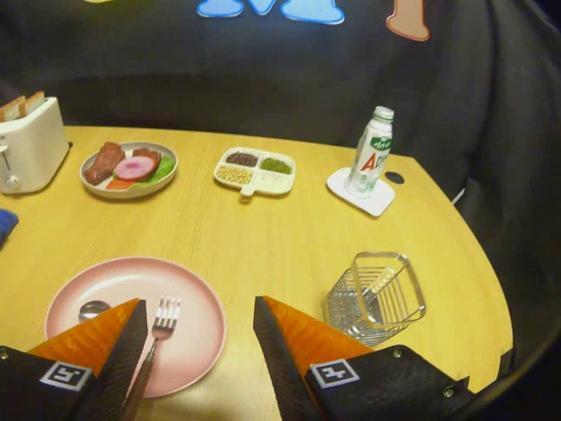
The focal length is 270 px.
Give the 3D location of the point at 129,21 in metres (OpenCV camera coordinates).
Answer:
(-0.311, -0.504, 0.406)

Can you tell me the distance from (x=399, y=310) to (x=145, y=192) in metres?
0.446

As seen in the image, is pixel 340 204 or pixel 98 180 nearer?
pixel 98 180

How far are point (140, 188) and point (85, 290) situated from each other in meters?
0.214

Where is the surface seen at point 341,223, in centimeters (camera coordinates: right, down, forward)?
(10.8, 2.6, 47.0)

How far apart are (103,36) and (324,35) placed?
531 mm

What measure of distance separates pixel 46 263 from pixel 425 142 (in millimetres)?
931

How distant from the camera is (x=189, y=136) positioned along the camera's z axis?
0.629 m

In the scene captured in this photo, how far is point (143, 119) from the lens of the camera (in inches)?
23.51

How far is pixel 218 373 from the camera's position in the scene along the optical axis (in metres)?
0.225

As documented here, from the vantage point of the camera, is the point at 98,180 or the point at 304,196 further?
the point at 304,196

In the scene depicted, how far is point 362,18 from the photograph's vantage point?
1.522 feet

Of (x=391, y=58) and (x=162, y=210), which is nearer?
(x=162, y=210)

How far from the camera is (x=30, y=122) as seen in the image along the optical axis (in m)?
0.276

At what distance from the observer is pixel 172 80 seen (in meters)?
0.539

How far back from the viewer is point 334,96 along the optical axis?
612 mm

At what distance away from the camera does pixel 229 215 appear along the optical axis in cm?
43.4

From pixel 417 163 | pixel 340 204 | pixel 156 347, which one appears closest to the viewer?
pixel 156 347

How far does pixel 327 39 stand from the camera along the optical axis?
50.5 cm

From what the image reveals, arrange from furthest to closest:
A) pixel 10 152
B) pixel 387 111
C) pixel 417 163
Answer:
pixel 417 163, pixel 387 111, pixel 10 152

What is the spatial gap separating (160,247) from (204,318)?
0.140 m

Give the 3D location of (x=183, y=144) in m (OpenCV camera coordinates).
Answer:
(-0.224, -0.178, 0.592)

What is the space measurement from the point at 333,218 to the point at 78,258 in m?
0.408
